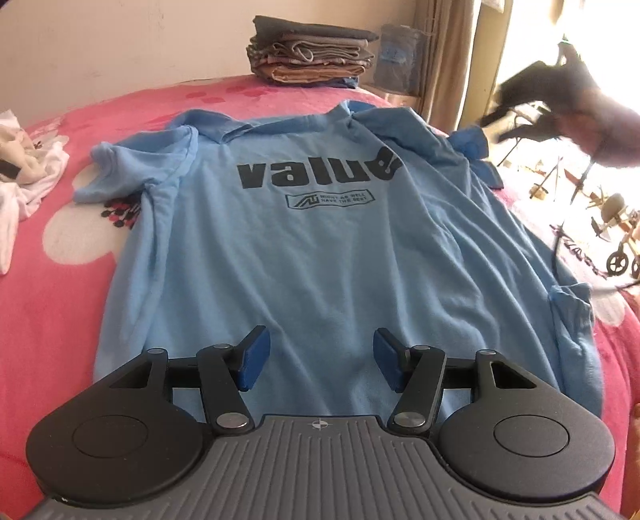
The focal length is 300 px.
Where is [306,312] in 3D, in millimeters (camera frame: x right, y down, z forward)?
(-8, 29, 171)

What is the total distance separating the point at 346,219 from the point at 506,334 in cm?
14.8

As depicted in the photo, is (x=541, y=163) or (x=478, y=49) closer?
(x=478, y=49)

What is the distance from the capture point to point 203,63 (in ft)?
3.662

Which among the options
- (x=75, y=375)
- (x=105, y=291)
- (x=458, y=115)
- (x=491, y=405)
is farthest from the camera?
(x=458, y=115)

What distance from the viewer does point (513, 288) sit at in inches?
7.75

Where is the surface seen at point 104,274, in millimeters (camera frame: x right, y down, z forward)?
(-152, 8, 171)

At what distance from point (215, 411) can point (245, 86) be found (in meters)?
0.664

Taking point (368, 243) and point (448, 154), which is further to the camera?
point (448, 154)

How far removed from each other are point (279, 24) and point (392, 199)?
1.684ft

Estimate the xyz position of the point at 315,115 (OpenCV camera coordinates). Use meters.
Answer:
(-0.007, -0.196, 0.364)

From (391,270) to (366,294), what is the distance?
0.027m

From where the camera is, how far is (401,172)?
10.63 inches

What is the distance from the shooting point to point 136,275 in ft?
0.534

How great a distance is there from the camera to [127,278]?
0.538 feet

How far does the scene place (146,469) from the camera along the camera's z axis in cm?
4.1

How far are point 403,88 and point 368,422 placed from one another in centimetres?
165.8

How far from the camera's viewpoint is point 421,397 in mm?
71

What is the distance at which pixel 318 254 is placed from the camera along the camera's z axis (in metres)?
0.205

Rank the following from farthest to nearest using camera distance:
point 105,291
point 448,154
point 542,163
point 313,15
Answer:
point 542,163 → point 313,15 → point 448,154 → point 105,291

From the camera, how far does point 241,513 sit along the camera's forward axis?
36 millimetres

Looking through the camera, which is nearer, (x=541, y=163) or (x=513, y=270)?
(x=513, y=270)

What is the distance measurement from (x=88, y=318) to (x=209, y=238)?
0.104m
